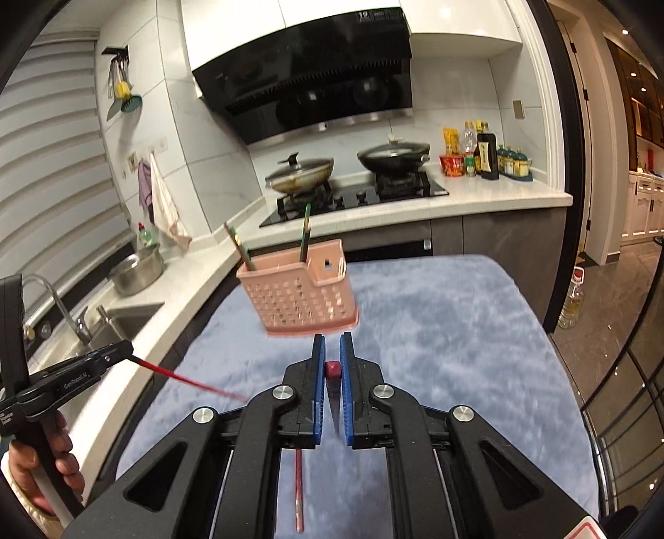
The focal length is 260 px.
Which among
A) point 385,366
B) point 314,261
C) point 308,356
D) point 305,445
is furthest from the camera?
point 314,261

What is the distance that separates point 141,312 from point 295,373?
79.7cm

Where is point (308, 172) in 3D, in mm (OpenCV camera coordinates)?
(-104, -433, 982)

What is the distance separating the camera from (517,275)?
872mm

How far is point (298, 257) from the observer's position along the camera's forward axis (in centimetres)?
46.1

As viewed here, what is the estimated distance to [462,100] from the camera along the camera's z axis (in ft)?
3.262

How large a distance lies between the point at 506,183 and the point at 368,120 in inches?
28.50

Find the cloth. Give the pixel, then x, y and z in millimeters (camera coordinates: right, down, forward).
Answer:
(337, 494), at (4, 240, 211)

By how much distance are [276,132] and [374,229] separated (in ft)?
2.566

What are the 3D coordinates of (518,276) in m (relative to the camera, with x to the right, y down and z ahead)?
(0.770, -0.010, 0.874)

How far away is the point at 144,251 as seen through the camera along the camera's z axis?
0.893 metres

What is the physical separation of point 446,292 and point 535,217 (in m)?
0.668

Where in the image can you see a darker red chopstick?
[332,370]

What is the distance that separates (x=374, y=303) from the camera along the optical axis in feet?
1.615

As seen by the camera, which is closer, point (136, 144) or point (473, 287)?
point (473, 287)

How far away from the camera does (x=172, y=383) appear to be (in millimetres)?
422

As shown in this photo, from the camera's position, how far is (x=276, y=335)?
1.606 ft

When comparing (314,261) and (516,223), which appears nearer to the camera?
(314,261)

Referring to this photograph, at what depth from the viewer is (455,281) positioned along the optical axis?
481 millimetres
